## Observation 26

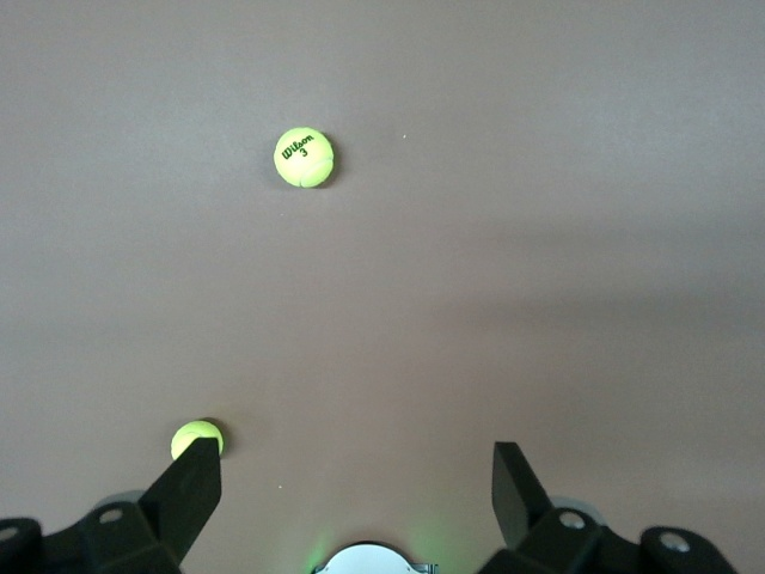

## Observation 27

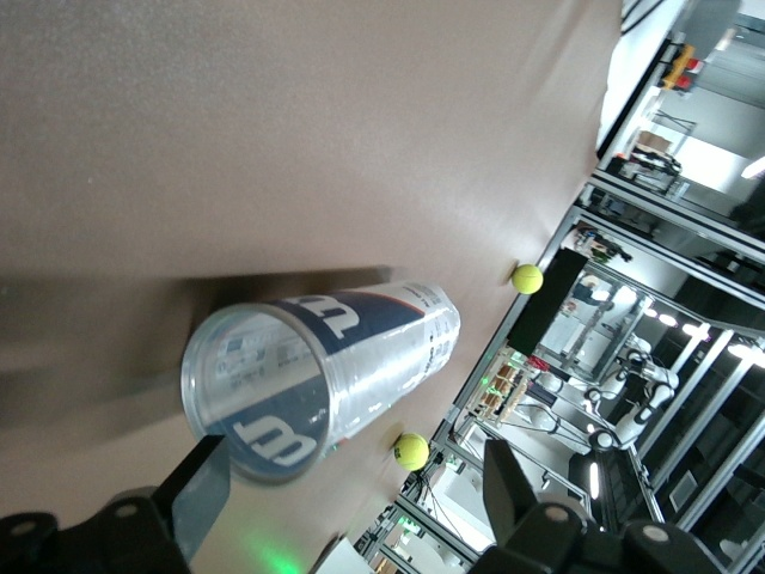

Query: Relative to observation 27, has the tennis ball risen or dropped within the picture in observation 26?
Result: risen
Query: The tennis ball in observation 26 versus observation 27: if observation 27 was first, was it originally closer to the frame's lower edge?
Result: yes
